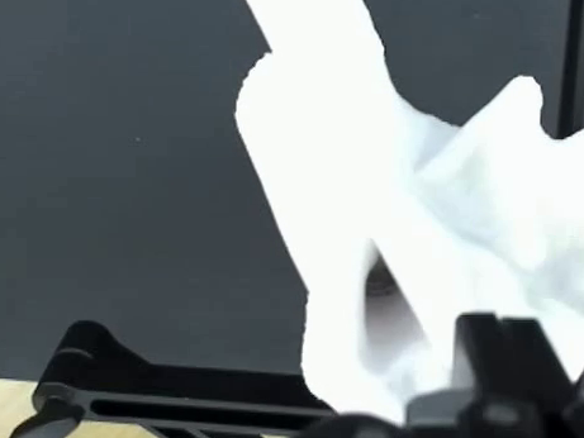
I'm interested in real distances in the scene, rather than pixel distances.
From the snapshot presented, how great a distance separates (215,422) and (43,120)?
9.93 inches

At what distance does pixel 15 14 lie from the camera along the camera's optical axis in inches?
21.96

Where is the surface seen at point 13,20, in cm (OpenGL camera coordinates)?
(-16.2, 11.5, -55.9)

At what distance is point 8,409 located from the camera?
65.72 inches

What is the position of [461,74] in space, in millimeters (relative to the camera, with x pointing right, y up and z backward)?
(100, 85, -548)

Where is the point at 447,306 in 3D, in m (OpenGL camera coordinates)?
(0.030, -0.017, -0.177)

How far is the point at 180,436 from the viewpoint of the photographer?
1.485 ft

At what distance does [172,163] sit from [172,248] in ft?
0.20

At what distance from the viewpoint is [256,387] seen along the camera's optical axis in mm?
438

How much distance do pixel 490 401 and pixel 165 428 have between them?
33.9 centimetres

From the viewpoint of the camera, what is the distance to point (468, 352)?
0.498 ft

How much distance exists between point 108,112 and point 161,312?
0.14 m

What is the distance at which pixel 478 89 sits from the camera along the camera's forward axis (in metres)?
0.55

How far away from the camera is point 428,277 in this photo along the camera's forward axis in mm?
179

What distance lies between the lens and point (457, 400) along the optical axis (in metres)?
0.14

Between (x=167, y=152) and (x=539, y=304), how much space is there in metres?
0.43

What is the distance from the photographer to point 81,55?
56.5 centimetres
